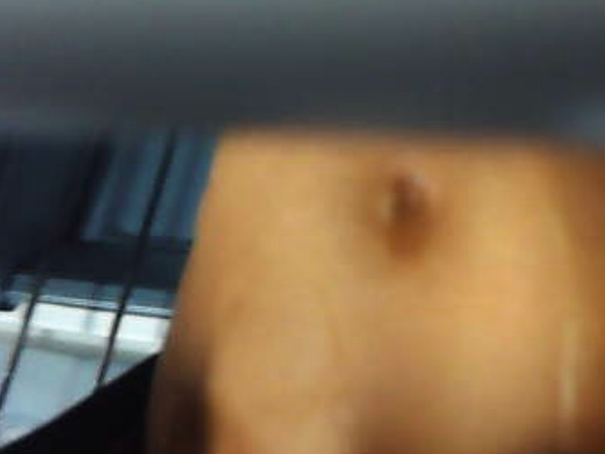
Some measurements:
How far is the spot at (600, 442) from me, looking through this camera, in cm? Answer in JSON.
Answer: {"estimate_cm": 7.3}
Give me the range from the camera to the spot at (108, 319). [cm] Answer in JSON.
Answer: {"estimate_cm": 22.7}
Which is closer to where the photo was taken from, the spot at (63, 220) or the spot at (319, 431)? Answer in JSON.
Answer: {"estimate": "spot at (319, 431)"}
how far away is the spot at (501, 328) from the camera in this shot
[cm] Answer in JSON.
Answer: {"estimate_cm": 7.1}
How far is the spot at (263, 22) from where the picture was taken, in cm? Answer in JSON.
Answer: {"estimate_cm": 8.3}
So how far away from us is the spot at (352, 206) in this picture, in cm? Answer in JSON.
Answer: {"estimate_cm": 7.6}
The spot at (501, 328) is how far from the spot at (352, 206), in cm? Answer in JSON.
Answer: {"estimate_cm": 1.8}
